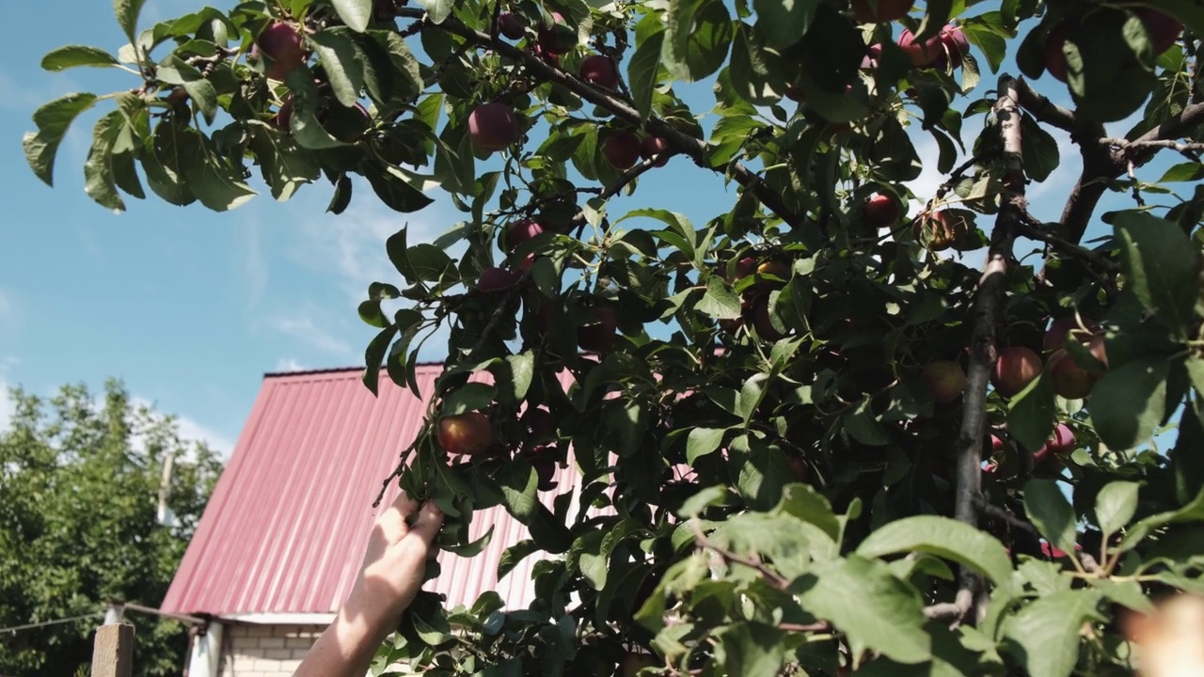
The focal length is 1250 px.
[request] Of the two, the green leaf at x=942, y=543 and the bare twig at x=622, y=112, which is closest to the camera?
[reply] green leaf
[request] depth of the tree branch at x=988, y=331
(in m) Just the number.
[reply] 1.049
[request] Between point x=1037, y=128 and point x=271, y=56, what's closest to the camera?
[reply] point x=271, y=56
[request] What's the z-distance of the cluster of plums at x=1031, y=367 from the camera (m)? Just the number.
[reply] 1.107
